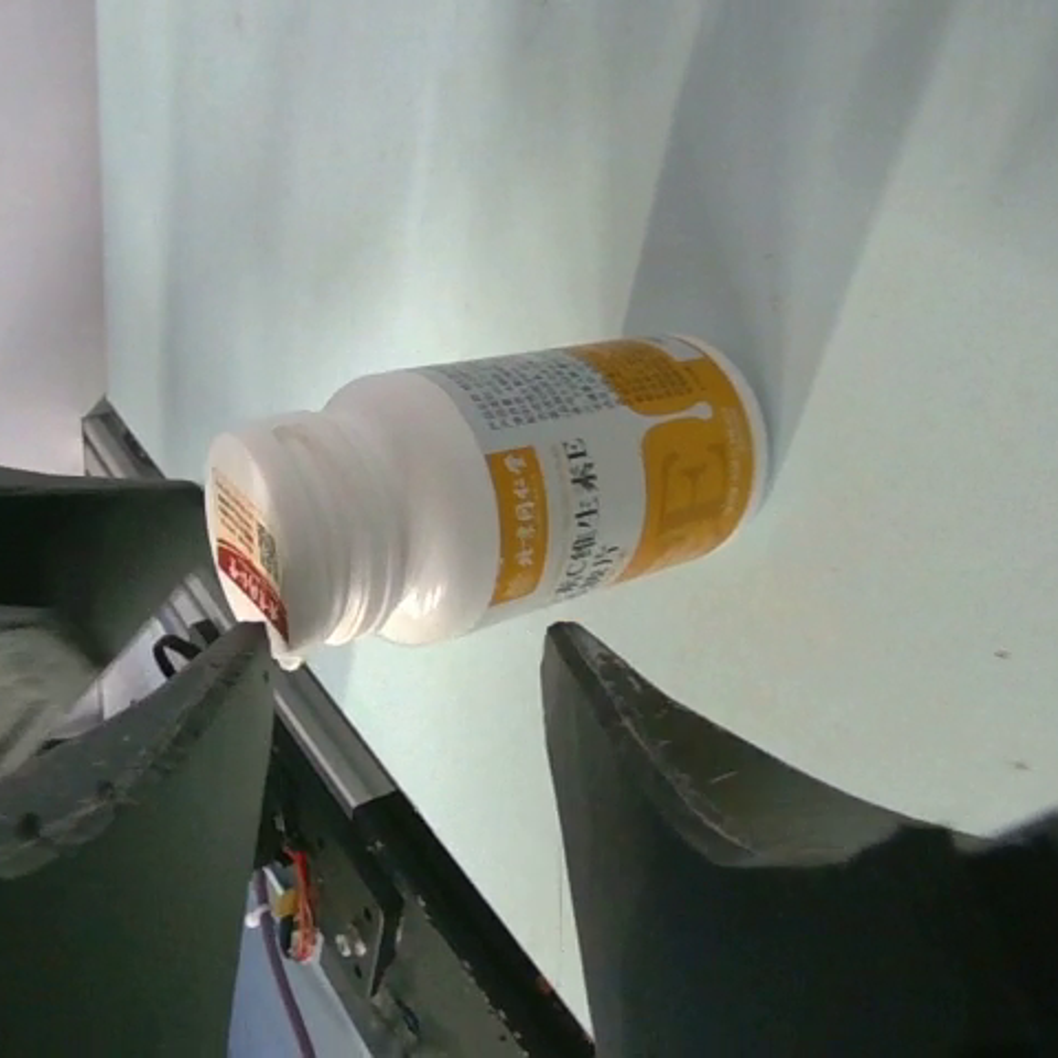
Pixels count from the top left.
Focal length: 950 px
The bottle at (497,483) appears at a camera distance of 15.6 cm.
The estimated length of the bottle at (497,483) is 10.9 cm.
The real-world width of the bottle at (497,483) is close to 4.6 cm.
